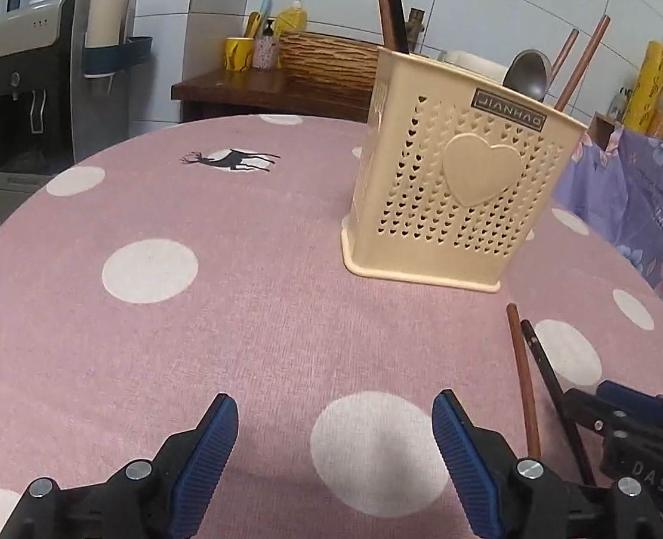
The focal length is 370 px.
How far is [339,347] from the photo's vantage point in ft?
0.69

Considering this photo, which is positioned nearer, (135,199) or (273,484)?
(273,484)

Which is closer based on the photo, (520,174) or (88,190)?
(520,174)

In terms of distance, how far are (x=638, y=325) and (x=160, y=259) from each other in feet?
1.54

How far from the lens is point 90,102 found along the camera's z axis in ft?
2.09

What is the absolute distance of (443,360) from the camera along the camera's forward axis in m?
0.21

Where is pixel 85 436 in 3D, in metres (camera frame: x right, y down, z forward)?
(-0.118, 0.076, 0.131)

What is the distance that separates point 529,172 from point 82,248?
325mm

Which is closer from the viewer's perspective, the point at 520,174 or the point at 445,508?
the point at 445,508

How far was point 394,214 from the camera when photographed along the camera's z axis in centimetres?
23.7

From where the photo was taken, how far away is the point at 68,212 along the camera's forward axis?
269 mm

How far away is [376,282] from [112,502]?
226 millimetres

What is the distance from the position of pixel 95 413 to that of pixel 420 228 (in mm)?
227

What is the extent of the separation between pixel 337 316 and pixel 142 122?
3.003 ft

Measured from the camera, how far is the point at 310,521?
127 millimetres

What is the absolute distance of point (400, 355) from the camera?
0.694 feet

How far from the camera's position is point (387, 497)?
0.461 feet

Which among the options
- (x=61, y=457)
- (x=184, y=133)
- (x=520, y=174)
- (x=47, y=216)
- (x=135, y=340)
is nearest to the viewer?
(x=61, y=457)

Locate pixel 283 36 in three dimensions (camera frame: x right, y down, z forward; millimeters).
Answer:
(-117, -570, 758)

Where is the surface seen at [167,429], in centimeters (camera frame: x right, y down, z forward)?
(-7.7, 7.3, 14.7)

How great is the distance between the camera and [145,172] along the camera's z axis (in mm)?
344

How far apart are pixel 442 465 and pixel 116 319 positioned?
0.20m

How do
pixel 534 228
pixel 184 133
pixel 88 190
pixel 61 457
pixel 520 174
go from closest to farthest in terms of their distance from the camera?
pixel 61 457 → pixel 520 174 → pixel 88 190 → pixel 534 228 → pixel 184 133
